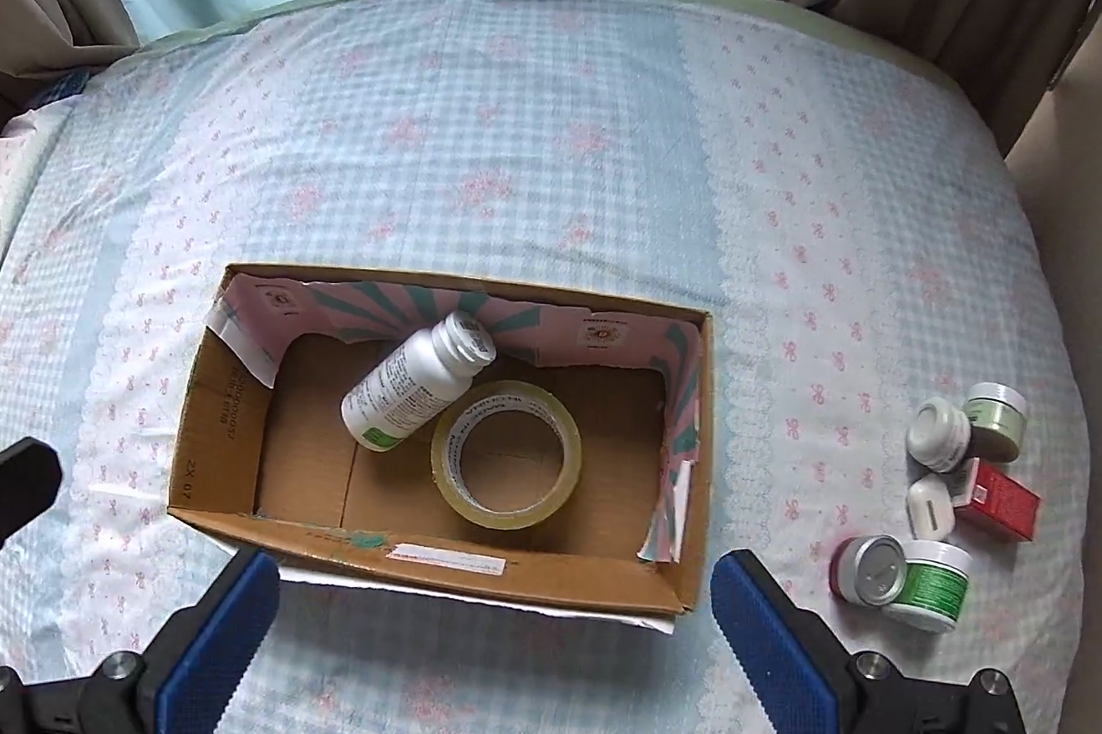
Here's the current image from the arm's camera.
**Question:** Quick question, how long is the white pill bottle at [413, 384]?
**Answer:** 111 mm

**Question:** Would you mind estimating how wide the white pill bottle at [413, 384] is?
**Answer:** 47 mm

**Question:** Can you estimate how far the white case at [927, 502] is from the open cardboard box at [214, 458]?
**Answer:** 540 mm

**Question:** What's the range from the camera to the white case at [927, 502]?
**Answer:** 294 mm

